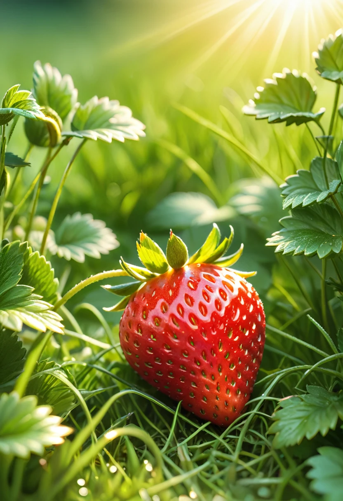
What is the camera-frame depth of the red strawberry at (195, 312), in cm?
36.7
